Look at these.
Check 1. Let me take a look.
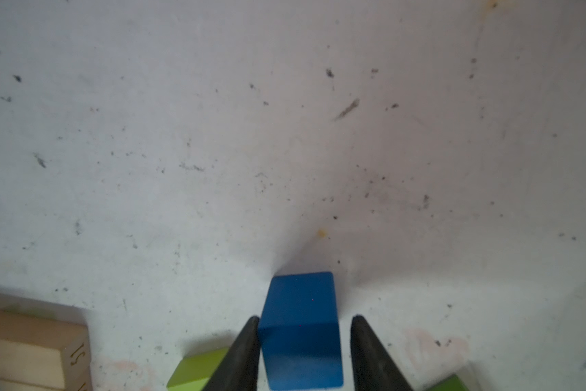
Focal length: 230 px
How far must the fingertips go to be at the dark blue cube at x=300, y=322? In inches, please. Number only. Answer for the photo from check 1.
0.6

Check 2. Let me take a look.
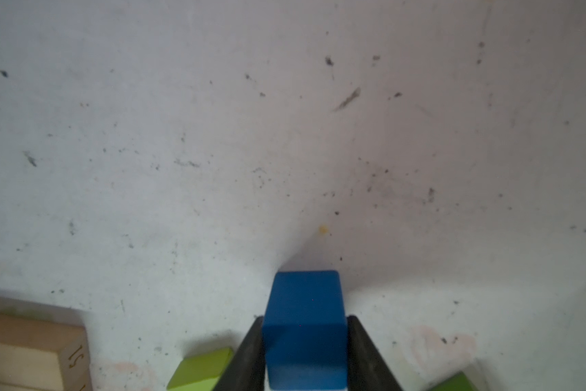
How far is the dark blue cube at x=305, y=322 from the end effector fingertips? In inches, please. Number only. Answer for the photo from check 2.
0.8

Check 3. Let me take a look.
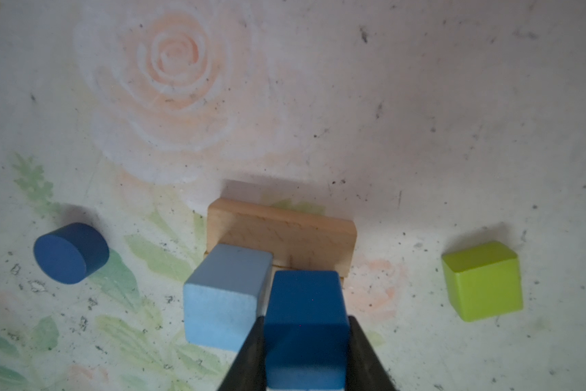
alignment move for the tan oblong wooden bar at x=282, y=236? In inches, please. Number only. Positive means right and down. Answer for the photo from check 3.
(-0.4, -0.8)

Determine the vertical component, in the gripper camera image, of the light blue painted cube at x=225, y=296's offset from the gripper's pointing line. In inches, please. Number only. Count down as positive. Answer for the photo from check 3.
-0.6

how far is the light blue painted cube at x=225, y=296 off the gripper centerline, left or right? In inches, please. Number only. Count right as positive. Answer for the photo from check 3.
-1.2

